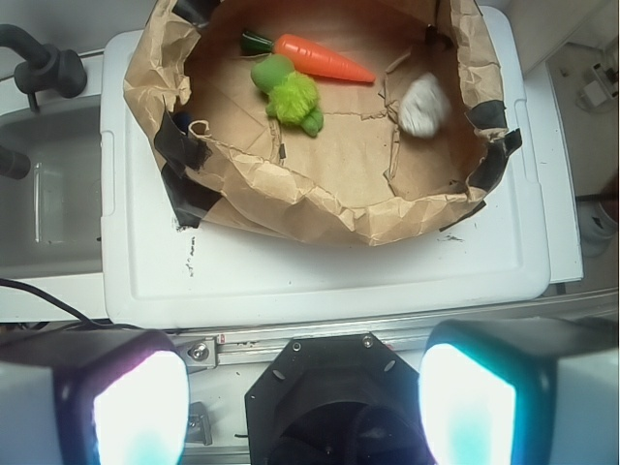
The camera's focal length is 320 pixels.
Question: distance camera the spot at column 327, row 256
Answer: ~11.5 inches

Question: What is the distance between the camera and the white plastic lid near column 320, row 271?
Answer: ~11.5 inches

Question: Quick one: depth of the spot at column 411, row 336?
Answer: ~11.4 inches

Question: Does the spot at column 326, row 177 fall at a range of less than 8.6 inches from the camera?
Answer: no

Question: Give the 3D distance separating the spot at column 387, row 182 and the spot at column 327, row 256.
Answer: ~3.5 inches

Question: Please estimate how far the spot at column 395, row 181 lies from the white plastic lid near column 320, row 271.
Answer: ~4.3 inches

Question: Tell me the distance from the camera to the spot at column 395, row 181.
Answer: ~11.7 inches

